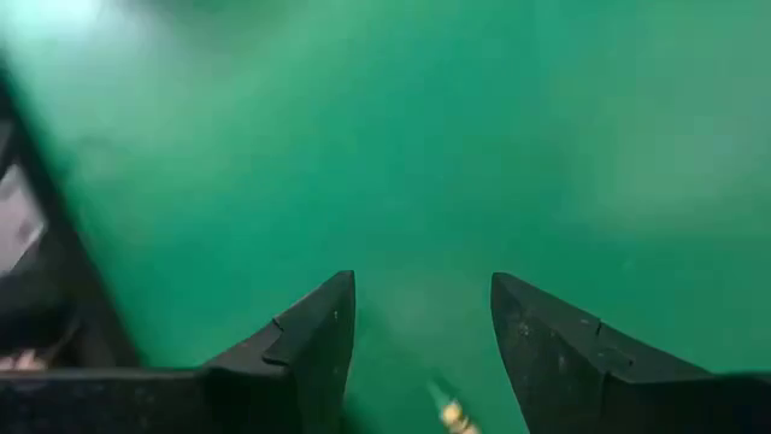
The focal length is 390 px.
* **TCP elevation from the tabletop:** 6.2 centimetres
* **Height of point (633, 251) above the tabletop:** 0.0 centimetres
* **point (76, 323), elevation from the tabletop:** 2.0 centimetres
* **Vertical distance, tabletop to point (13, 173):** 2.2 centimetres
